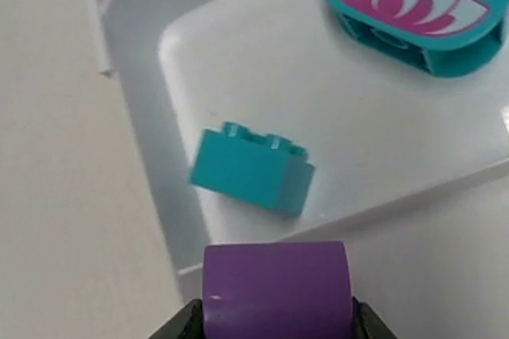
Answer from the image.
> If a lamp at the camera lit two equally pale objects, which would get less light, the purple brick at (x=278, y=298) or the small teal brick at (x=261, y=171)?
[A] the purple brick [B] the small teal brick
[B] the small teal brick
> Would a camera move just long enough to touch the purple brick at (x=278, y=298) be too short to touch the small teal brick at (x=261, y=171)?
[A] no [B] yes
[B] yes
